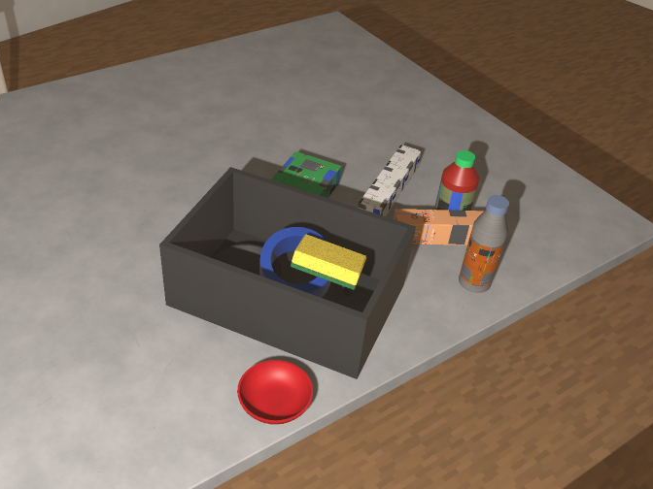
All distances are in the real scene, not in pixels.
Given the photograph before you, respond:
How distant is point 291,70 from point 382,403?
811 mm

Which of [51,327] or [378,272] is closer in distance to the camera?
[51,327]

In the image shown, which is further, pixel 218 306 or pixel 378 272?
pixel 378 272

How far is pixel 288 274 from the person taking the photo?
3.681ft

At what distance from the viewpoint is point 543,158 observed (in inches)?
55.50

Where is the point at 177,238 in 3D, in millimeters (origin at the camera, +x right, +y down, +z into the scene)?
(-206, -9, 1004)

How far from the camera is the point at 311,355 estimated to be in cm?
99.5

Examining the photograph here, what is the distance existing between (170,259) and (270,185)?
20.0 centimetres

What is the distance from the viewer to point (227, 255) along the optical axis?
111.2 cm

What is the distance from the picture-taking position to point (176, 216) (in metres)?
1.206

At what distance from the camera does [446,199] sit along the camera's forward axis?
3.944ft

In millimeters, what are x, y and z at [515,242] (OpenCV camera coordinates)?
(314, -4, 1222)

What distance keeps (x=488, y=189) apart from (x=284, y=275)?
0.436 m

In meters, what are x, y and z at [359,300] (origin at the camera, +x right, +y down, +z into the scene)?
(0.048, 0.083, 1.092)

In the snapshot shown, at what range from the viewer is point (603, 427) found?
176.3 centimetres

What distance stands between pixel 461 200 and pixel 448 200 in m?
0.021

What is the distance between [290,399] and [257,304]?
5.19 inches

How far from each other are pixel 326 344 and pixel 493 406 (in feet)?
3.107

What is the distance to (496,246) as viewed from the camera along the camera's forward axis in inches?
41.87

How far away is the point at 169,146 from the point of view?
1.353 meters
